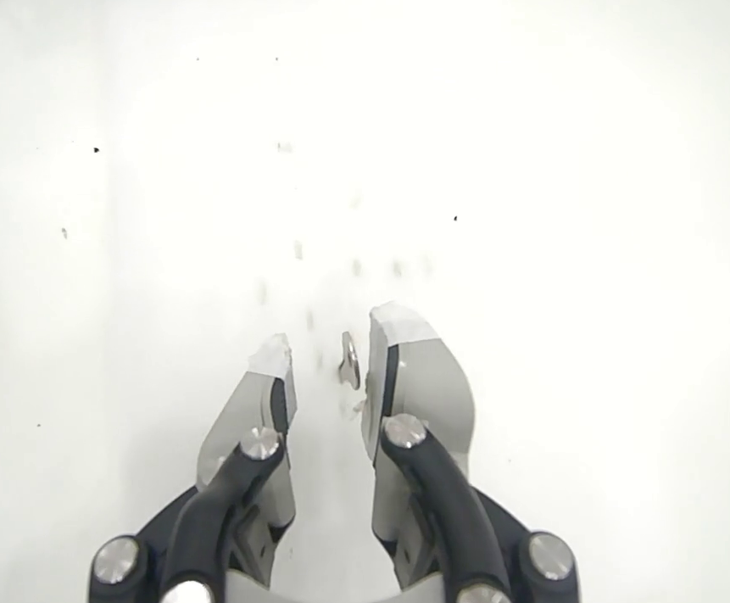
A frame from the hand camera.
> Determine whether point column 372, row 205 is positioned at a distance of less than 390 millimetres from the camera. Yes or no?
Yes
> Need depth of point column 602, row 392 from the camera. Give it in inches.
6.5 inches
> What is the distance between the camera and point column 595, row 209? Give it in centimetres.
19.3 centimetres
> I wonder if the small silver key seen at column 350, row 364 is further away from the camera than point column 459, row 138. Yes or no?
No
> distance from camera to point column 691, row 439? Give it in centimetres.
16.5 centimetres
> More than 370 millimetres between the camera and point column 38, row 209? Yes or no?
No
